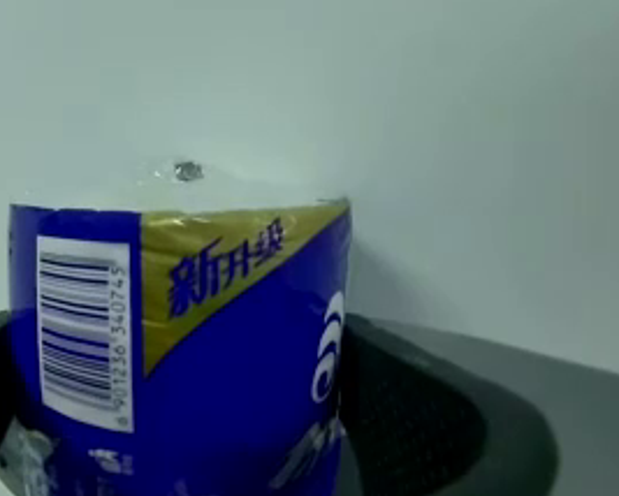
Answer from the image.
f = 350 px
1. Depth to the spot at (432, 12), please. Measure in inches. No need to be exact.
4
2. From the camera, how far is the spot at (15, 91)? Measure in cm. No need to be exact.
18
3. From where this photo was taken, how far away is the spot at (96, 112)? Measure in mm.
161
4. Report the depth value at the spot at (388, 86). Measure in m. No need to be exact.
0.12
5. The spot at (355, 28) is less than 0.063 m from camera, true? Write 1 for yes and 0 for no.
0
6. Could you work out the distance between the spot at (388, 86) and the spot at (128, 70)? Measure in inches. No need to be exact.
5
